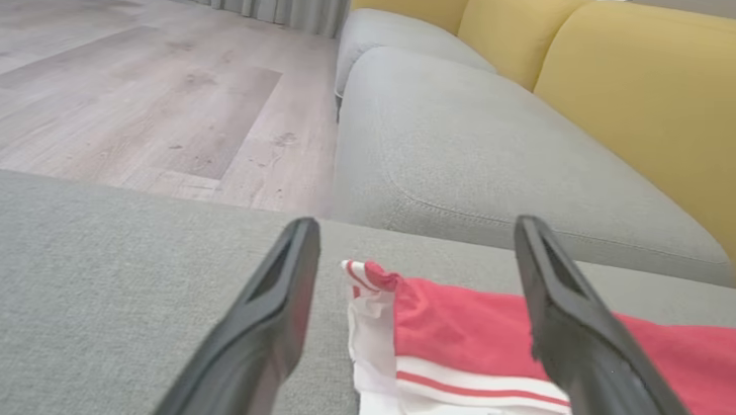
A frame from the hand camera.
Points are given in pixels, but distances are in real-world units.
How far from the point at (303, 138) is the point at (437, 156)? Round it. The distance from the point at (437, 156) to the point at (303, 138) is 39 in.
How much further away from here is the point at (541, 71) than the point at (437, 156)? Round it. The range offset of the point at (541, 71) beyond the point at (437, 156) is 35 in.
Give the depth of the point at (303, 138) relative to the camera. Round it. The range from the camera to the point at (303, 138) is 64 in.
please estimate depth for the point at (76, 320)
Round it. The distance between the lens and the point at (76, 320) is 10 in.
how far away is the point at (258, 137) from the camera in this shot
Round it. The point at (258, 137) is at a depth of 61 in.
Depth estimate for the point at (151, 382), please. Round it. The point at (151, 382) is at a depth of 9 in.
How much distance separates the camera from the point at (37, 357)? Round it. The point at (37, 357) lies at roughly 9 in from the camera.
